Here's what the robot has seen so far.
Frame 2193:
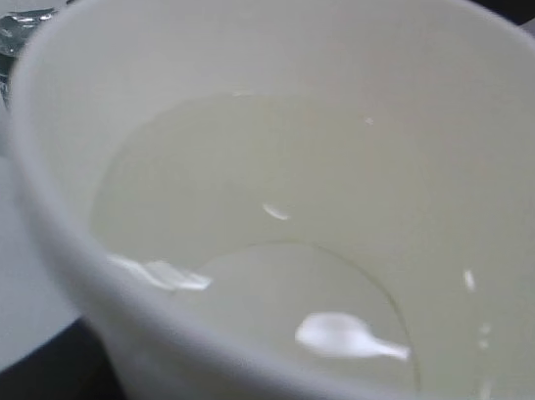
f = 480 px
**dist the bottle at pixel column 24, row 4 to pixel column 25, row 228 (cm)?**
12.8

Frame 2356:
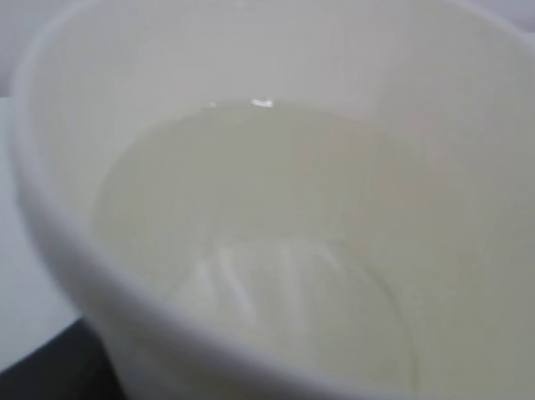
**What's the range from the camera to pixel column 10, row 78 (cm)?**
34.3

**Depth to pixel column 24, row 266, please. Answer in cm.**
22.0

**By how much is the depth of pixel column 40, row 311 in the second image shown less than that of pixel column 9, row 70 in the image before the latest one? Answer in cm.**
7.4

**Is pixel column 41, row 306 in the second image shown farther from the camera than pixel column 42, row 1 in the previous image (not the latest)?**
no

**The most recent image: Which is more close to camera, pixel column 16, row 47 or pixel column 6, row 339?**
pixel column 6, row 339

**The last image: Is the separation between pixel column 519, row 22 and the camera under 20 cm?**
no

